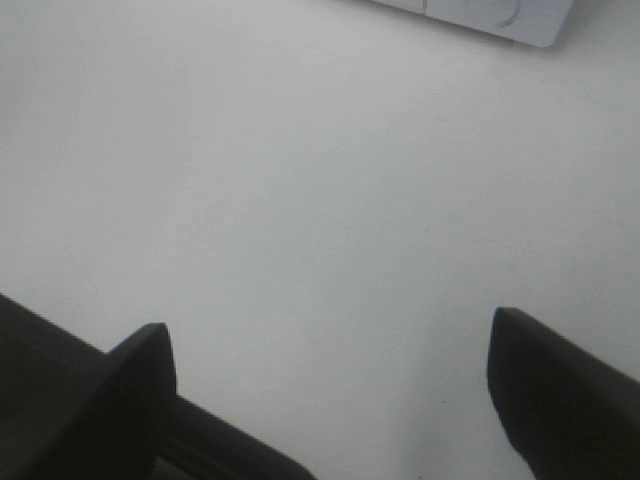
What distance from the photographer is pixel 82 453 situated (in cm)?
7.9

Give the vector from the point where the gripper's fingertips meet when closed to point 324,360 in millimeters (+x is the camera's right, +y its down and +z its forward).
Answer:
(2, 60, 209)

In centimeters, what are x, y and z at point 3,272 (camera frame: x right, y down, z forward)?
(-23.9, 3.8, 38.1)

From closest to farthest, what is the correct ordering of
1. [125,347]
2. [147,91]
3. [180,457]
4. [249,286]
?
[125,347] → [180,457] → [249,286] → [147,91]

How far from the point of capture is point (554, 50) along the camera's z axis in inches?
15.20

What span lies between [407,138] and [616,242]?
0.514ft

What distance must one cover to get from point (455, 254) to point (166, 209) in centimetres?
21.5

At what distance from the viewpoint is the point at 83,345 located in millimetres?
352

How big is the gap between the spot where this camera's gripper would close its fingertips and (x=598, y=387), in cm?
5.8

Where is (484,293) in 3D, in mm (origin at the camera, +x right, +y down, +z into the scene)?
(108, 47, 332)

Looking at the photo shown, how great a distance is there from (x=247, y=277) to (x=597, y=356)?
0.757 feet

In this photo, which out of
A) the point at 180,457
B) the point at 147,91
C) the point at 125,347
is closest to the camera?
the point at 125,347

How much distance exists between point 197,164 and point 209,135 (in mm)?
26

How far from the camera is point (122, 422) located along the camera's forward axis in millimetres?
96

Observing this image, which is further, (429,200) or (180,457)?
(429,200)

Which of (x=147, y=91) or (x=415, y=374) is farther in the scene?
(x=147, y=91)

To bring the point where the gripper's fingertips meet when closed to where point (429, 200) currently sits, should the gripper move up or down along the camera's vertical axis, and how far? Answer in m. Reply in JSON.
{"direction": "up", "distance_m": 0.047}

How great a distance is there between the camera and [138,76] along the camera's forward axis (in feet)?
1.391

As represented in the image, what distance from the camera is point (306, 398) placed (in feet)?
1.057

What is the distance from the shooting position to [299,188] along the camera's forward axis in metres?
0.373

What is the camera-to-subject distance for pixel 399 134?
378 millimetres

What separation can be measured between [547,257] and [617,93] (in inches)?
5.46

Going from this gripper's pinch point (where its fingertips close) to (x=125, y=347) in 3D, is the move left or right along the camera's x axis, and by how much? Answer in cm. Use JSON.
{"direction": "left", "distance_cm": 3.8}

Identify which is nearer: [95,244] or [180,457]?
[180,457]

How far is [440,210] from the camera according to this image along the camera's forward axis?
0.354 m

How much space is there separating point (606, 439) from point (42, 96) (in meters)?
0.471

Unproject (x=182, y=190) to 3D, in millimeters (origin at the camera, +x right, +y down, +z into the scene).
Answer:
(-106, -24, 384)
